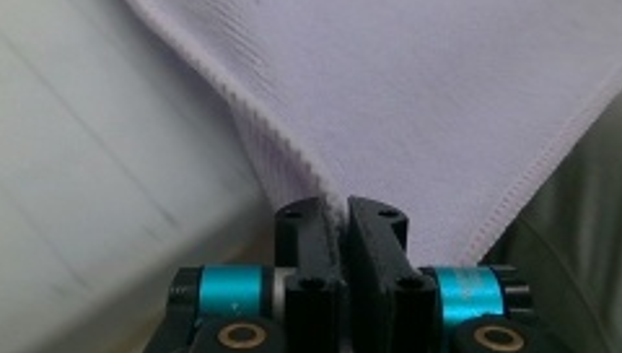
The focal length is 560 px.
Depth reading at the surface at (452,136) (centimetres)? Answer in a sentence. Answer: As far as I can tell, the surface at (452,136) is 14.7 centimeters from the camera.
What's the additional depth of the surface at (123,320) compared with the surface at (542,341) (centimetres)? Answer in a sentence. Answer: Relative to the surface at (542,341), the surface at (123,320) is further back by 3.1 centimeters.
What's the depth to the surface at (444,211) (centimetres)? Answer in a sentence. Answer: Along the camera's viewing axis, the surface at (444,211) is 12.5 centimeters out.
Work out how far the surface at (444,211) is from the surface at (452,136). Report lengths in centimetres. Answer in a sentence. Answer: In the real scene, the surface at (444,211) and the surface at (452,136) are separated by 2.9 centimeters, point to point.
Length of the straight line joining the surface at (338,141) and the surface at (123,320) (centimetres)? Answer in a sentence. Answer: The distance from the surface at (338,141) to the surface at (123,320) is 5.7 centimeters.
